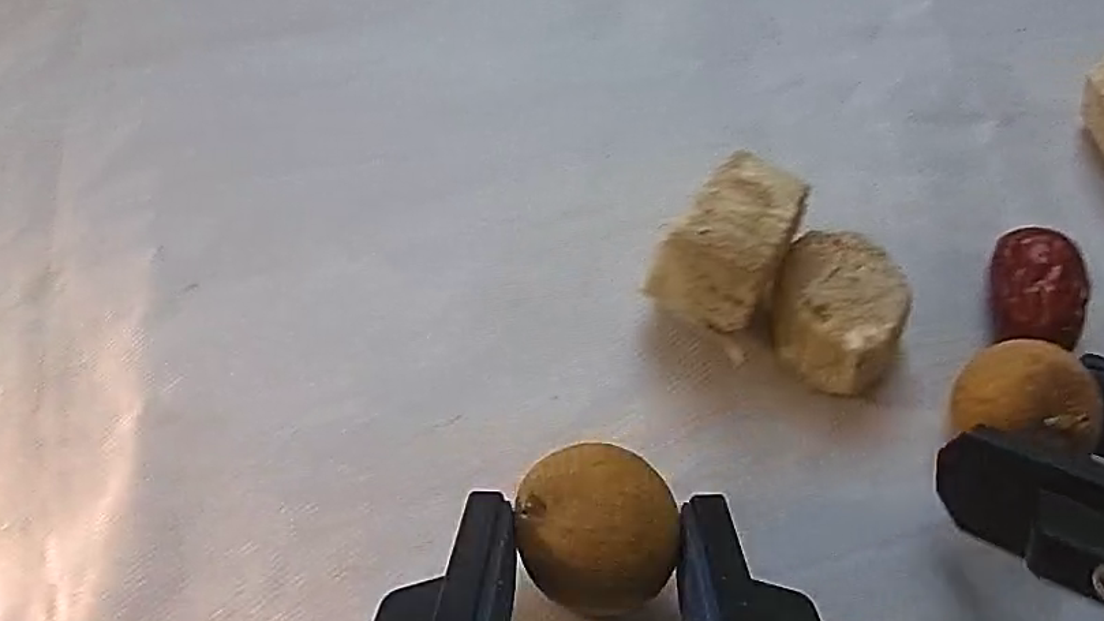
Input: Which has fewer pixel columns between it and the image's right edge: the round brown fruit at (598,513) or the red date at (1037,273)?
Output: the red date
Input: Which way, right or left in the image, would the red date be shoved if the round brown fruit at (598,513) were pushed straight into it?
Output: right
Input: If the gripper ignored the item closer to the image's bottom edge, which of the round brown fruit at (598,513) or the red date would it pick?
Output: the red date
